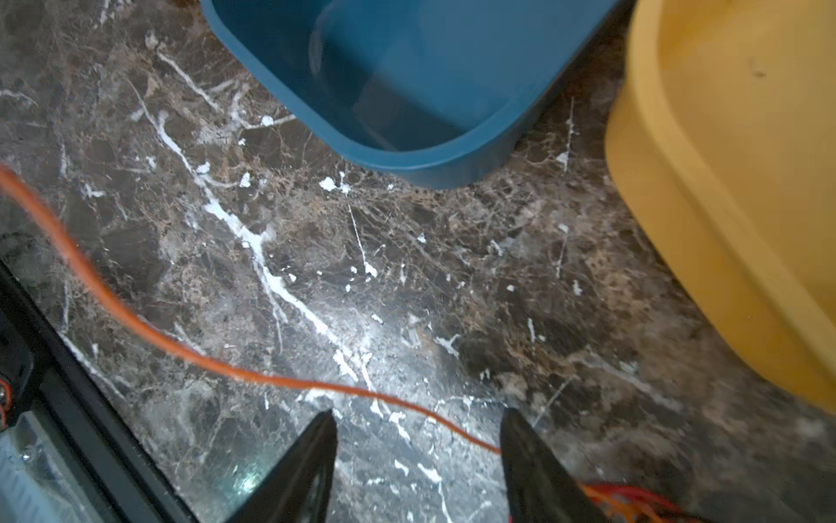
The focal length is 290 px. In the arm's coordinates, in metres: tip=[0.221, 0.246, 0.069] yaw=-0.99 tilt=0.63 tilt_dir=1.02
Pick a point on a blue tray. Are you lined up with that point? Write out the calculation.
Blue tray: pixel (419, 82)
Where the gripper would land, going straight down: (447, 375)
Error right in the picture ≈ -0.013 m
Error up in the picture ≈ 0.146 m
Picture right, in the arm's axes = (cos(yaw), sin(yaw)) = (cos(-0.99), sin(-0.99)) = (0.549, -0.836)
Picture up, in the arm's axes = (-sin(yaw), cos(yaw)) = (0.836, 0.549)
Move = error right × picture right + error up × picture up = -0.013 × (0.549, -0.836) + 0.146 × (0.836, 0.549) = (0.115, 0.091) m
New position = tip + move = (0.221, 0.246) + (0.115, 0.091) = (0.336, 0.337) m
Length of the move = √(0.115² + 0.091²) = 0.147 m
Lined up (within 0.02 m)? 0.147 ≥ 0.02, so no
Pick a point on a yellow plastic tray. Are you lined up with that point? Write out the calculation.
Yellow plastic tray: pixel (721, 129)
Where the gripper would land, going straight down: (447, 375)
Error right in the picture ≈ 0.117 m
Error up in the picture ≈ 0.103 m
Picture right, in the arm's axes = (cos(yaw), sin(yaw)) = (cos(-0.99), sin(-0.99)) = (0.549, -0.836)
Picture up, in the arm's axes = (-sin(yaw), cos(yaw)) = (0.836, 0.549)
Move = error right × picture right + error up × picture up = 0.117 × (0.549, -0.836) + 0.103 × (0.836, 0.549) = (0.150, -0.041) m
New position = tip + move = (0.221, 0.246) + (0.150, -0.041) = (0.371, 0.205) m
Length of the move = √(0.150² + (-0.041)²) = 0.156 m
Lined up (within 0.02 m)? 0.156 ≥ 0.02, so no
